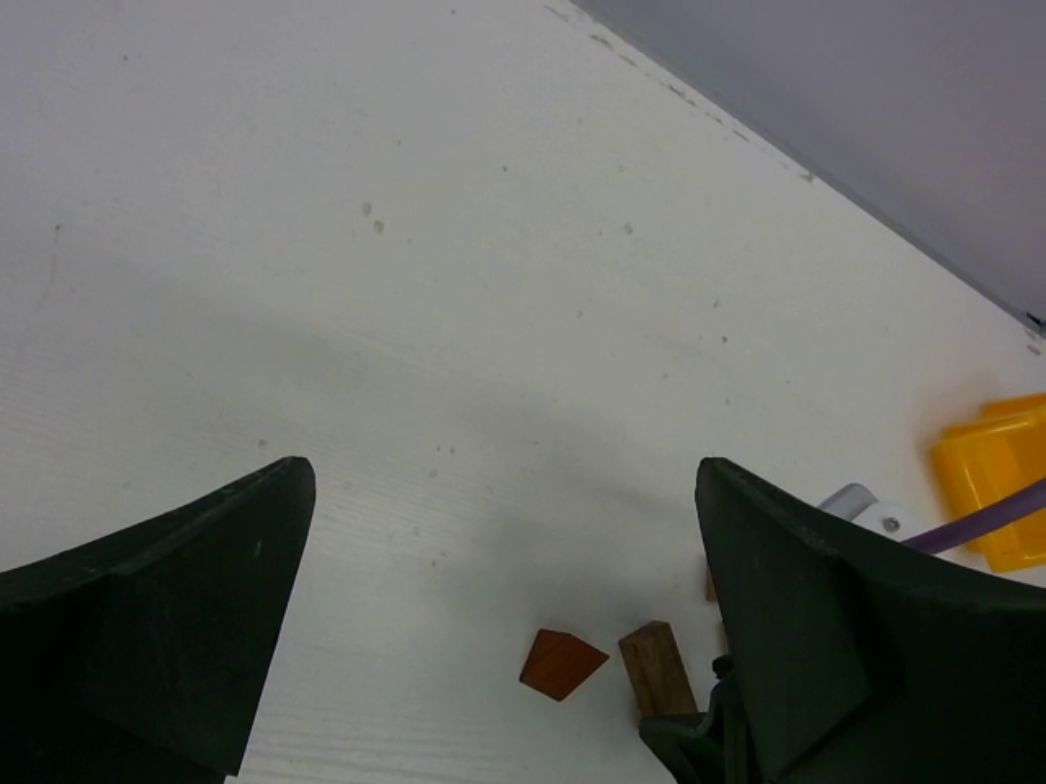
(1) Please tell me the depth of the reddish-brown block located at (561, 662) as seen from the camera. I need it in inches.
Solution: 13.2
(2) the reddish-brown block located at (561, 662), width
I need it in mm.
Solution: 33
